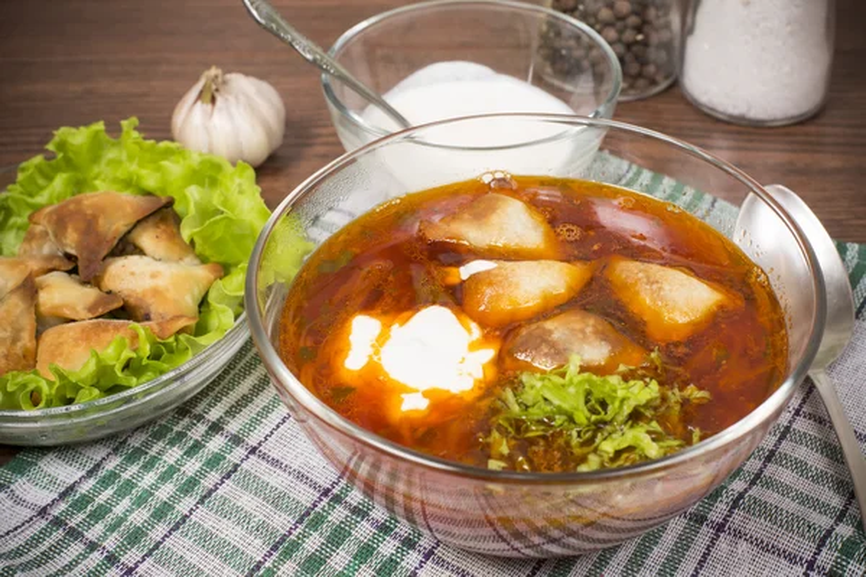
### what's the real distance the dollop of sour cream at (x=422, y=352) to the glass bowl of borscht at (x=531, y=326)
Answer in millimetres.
40 mm

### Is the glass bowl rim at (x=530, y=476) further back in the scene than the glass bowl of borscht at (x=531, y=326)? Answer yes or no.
no

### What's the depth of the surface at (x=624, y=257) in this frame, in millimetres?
552 mm

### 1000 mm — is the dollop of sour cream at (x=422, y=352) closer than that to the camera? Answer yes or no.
yes

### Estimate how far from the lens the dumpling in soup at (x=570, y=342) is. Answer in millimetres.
502 mm

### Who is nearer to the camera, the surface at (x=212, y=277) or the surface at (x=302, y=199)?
the surface at (x=302, y=199)

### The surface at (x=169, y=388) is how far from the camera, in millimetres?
580 mm

